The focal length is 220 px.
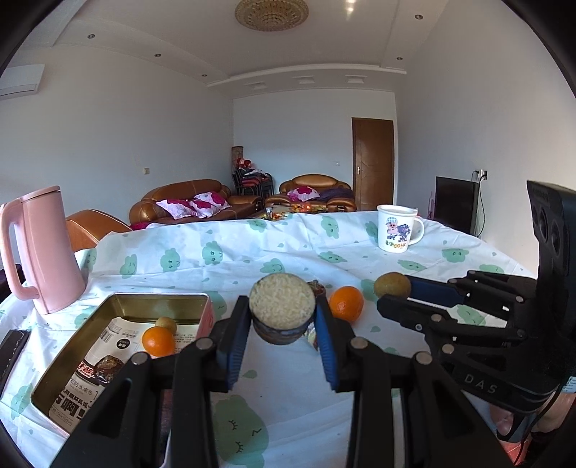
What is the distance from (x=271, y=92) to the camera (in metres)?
3.96

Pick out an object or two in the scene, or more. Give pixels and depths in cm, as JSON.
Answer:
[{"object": "open tin", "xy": [119, 306], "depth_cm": 22.8}, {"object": "tabletop", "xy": [288, 414], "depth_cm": 13.8}]

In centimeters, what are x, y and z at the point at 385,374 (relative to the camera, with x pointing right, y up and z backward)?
(3.4, -4.2, -5.8)

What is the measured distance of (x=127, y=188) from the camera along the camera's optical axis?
85.99 inches

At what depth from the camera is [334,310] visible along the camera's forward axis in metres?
0.24

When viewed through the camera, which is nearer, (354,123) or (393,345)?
(393,345)

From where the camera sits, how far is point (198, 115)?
3.25 metres

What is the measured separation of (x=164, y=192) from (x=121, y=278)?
2669 mm

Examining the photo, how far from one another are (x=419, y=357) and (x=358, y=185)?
4.57m

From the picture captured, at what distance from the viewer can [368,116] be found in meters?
3.67

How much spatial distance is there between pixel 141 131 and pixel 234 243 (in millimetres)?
2912

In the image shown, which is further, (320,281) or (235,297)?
(320,281)

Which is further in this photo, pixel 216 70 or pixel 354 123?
pixel 354 123

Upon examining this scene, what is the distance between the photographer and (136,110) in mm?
2021

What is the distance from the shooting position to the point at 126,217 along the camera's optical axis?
2211 millimetres

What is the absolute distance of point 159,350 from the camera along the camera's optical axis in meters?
0.18

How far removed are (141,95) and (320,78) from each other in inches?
122.76

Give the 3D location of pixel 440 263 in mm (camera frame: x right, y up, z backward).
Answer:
(332, -36, -374)
